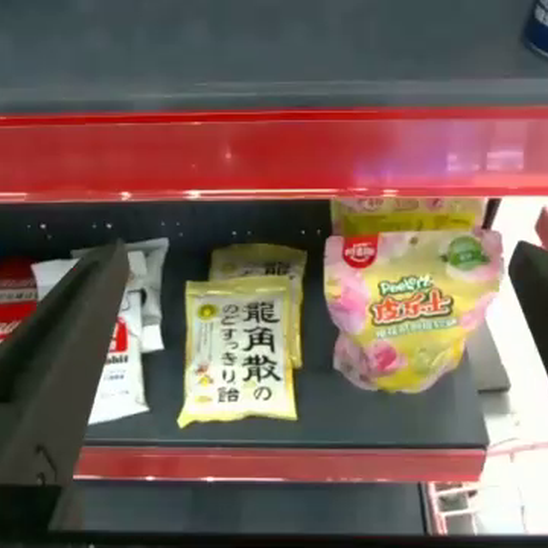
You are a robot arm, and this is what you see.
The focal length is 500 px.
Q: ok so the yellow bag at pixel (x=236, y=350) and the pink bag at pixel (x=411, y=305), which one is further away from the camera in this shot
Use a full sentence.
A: As for the yellow bag at pixel (x=236, y=350) and the pink bag at pixel (x=411, y=305), the farther away is the yellow bag.
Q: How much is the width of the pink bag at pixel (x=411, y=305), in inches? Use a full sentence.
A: In reality, the pink bag at pixel (x=411, y=305) is 6 inches wide.
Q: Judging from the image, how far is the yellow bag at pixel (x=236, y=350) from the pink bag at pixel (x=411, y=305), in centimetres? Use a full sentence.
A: As the crow flies, the yellow bag at pixel (x=236, y=350) to the pink bag at pixel (x=411, y=305) is 21 centimetres.
